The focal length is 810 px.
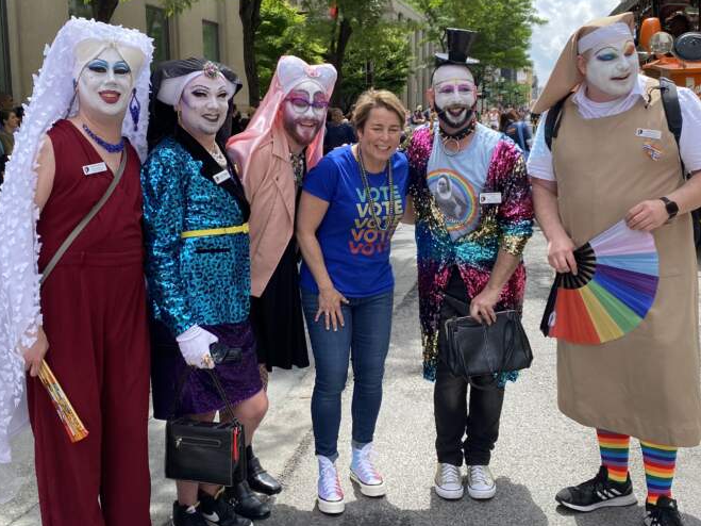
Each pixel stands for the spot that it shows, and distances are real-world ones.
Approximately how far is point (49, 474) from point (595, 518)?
2.19m

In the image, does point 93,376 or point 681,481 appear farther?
point 681,481

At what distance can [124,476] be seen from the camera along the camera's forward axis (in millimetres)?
2875

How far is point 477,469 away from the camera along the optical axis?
3.67 metres

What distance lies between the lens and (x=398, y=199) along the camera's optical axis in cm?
344

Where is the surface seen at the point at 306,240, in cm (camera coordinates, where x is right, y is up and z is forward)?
(-18, 10, 335)

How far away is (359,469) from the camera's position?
3.72 metres

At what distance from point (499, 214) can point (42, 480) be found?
6.61ft

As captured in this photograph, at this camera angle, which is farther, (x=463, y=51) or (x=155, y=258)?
(x=463, y=51)

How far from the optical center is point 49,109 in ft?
8.61

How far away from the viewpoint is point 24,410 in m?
2.80

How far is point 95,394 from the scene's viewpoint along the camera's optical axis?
2726 millimetres

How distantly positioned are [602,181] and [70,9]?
1644cm

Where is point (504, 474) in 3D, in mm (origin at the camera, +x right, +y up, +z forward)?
(718, -983, 3888)

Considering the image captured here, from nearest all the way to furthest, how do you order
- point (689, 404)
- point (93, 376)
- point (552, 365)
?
point (93, 376) → point (689, 404) → point (552, 365)

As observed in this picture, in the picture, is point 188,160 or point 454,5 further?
point 454,5

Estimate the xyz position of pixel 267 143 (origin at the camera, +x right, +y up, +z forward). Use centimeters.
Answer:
(-33, 48, 322)

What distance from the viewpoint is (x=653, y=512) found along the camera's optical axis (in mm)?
3309

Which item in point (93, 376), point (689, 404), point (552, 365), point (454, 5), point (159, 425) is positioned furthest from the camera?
point (454, 5)

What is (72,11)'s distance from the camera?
17.1 metres

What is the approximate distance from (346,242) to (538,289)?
4745mm

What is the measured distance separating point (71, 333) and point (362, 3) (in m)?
15.9

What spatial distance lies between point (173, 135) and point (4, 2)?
14416 millimetres
